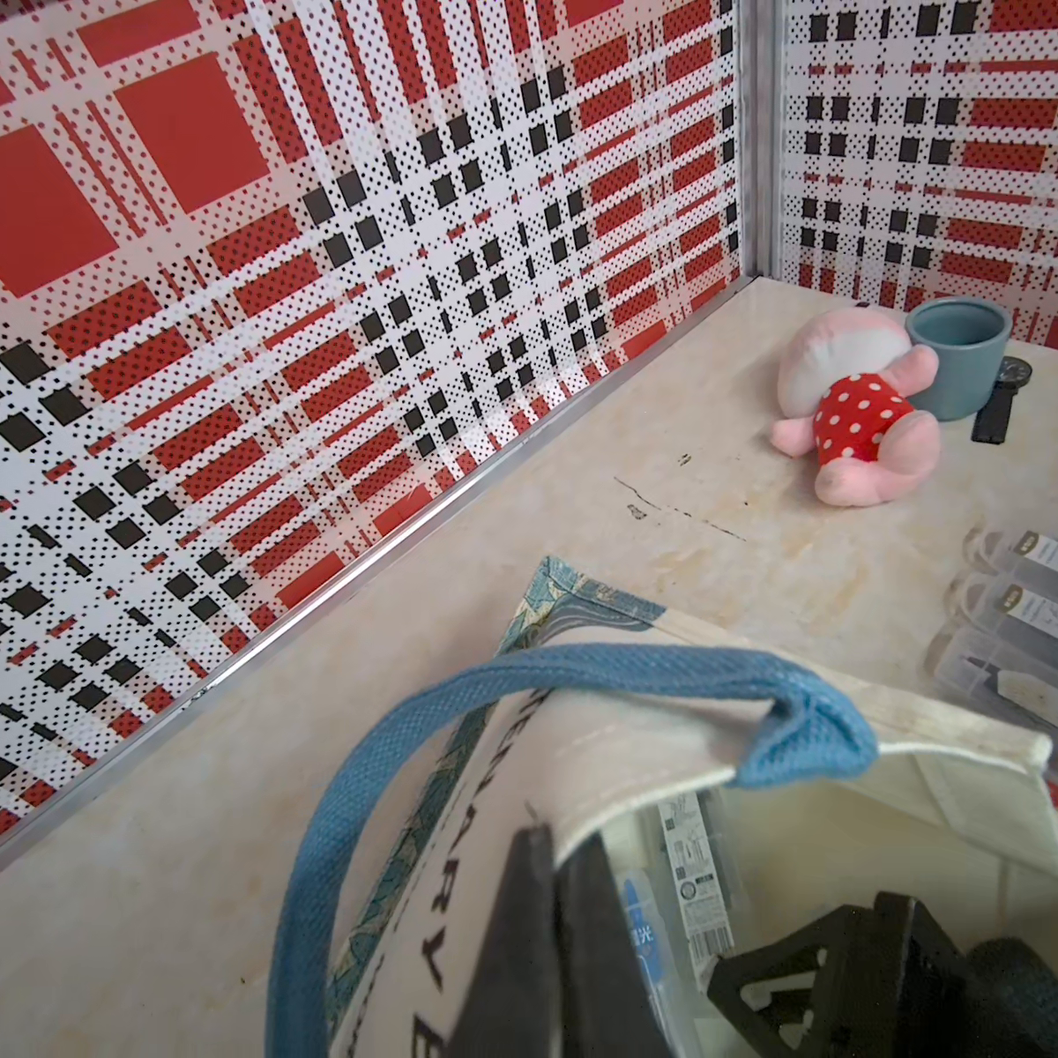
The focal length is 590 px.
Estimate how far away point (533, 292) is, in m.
0.63
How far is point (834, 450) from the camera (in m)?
0.48
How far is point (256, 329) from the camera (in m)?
0.48
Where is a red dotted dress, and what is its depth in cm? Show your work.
Location: (857, 413)
Endpoints: (823, 397), (881, 443)
Size in pixels = sqrt((881 - 823)**2 + (443 - 397)**2) = 74 px
Actual size ~ 5.8 cm
Distance = focal length * actual size / size in pixels = 590 * 5.8 / 74 = 46.2 cm
